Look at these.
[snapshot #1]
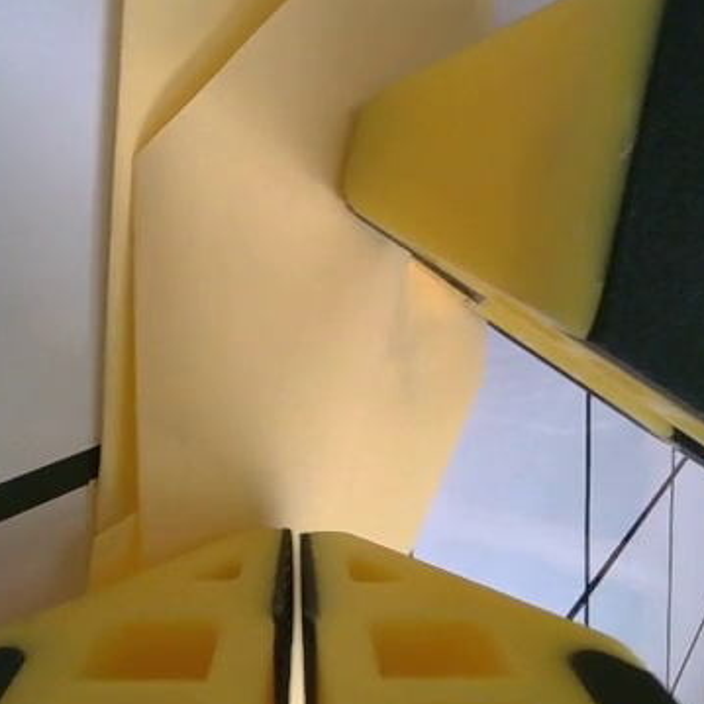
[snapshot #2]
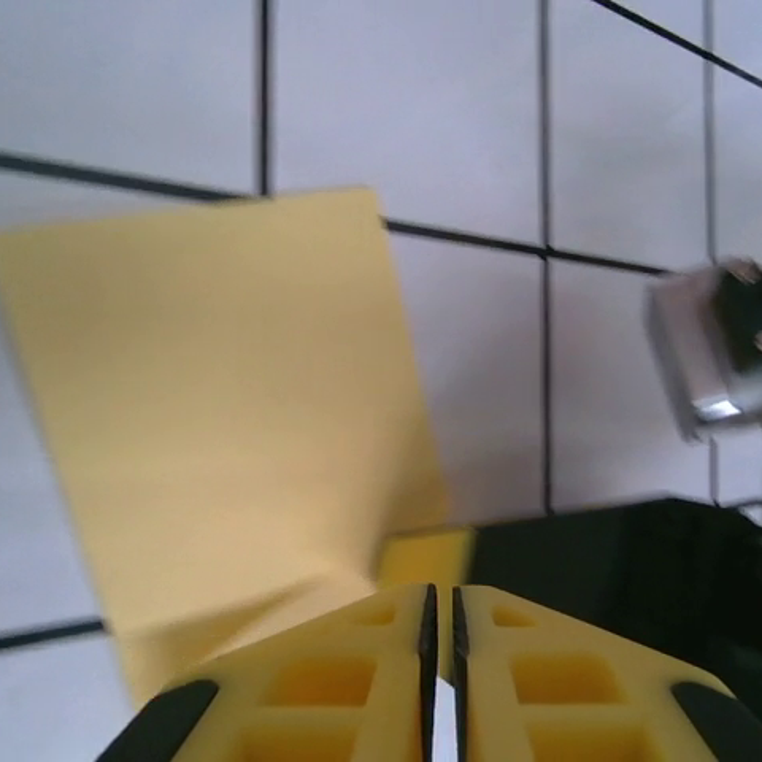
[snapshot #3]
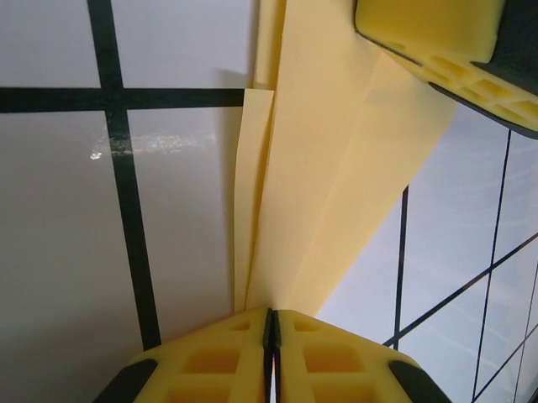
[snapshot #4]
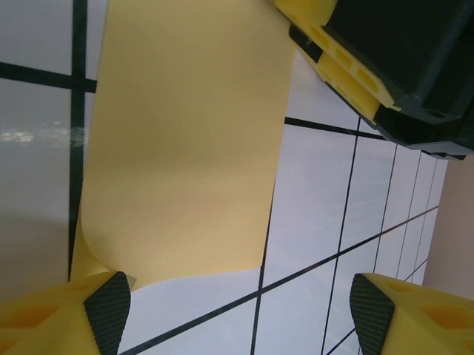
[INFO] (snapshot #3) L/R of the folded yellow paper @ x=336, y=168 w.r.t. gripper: right
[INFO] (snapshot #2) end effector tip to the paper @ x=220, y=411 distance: 8.6 cm
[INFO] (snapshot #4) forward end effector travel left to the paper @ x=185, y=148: 4.1 cm
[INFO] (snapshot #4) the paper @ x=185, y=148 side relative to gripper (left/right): left
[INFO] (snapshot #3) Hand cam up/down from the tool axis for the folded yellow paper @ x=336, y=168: up
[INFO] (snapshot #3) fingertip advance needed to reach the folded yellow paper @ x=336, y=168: 2.6 cm
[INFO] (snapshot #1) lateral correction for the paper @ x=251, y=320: left by 0.6 cm
